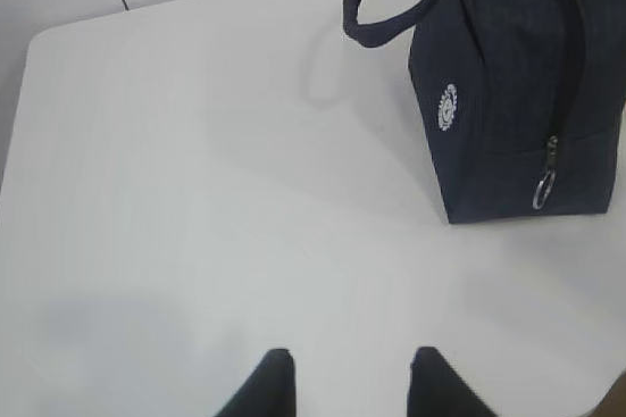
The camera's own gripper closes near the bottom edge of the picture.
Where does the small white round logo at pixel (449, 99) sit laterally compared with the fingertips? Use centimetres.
right 7.8 centimetres
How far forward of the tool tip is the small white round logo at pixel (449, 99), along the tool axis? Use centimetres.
approx. 33.5 centimetres
